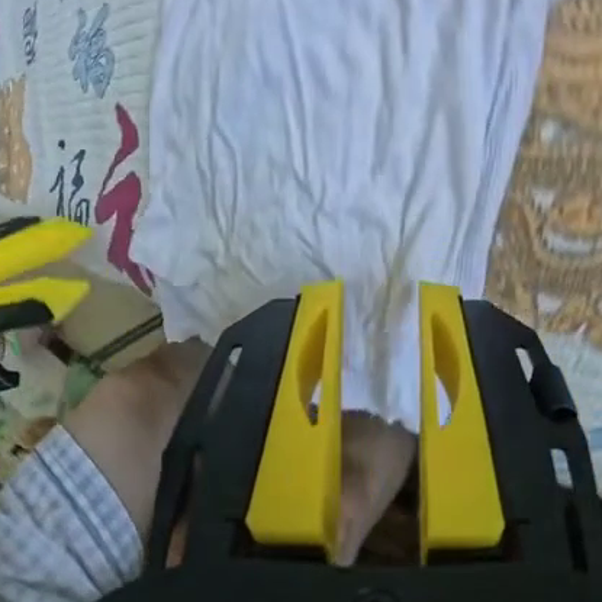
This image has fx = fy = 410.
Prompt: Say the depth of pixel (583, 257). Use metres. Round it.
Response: It's 0.14 m away.

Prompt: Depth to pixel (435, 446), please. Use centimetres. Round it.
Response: It's roughly 7 cm from the lens.

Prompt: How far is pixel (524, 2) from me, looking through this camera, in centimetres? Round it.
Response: 12 cm.

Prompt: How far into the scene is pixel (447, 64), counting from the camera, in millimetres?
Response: It's about 143 mm away.

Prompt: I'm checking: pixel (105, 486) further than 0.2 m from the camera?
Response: yep

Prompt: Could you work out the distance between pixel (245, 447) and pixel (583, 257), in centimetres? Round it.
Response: Around 15 cm, point to point.

